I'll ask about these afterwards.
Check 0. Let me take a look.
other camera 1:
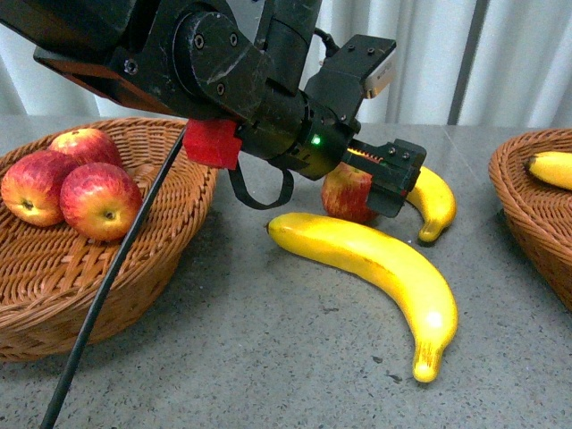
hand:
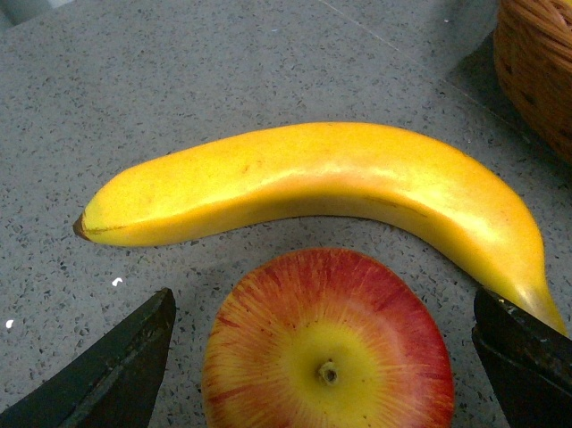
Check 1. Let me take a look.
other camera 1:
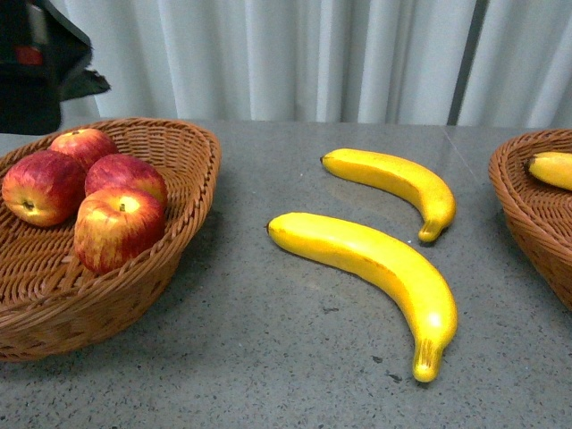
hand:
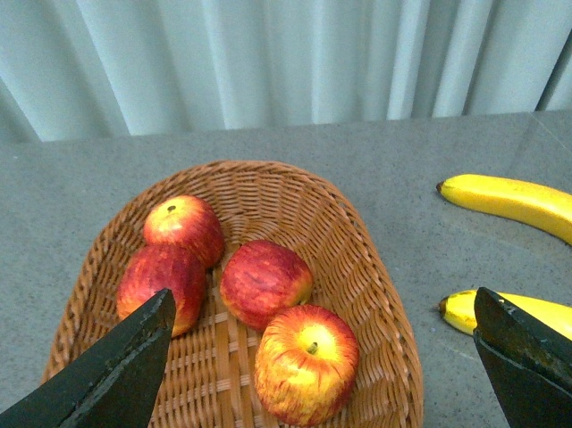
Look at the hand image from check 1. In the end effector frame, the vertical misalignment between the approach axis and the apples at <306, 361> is eleven centimetres down.
